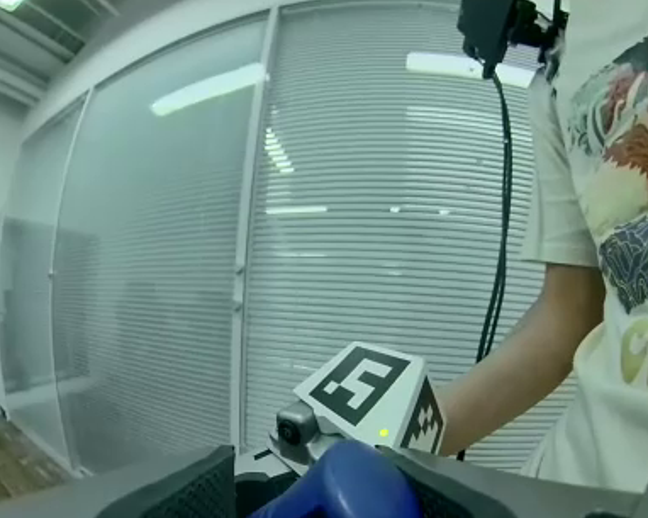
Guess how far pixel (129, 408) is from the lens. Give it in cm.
It's 86.1 cm away.
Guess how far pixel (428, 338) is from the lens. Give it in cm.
It's 75.7 cm away.
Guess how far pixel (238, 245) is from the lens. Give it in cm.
It's 87.9 cm away.
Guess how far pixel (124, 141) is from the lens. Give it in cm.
It's 114.2 cm away.
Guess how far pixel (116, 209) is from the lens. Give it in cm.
It's 106.1 cm away.
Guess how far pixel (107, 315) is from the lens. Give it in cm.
It's 96.4 cm away.
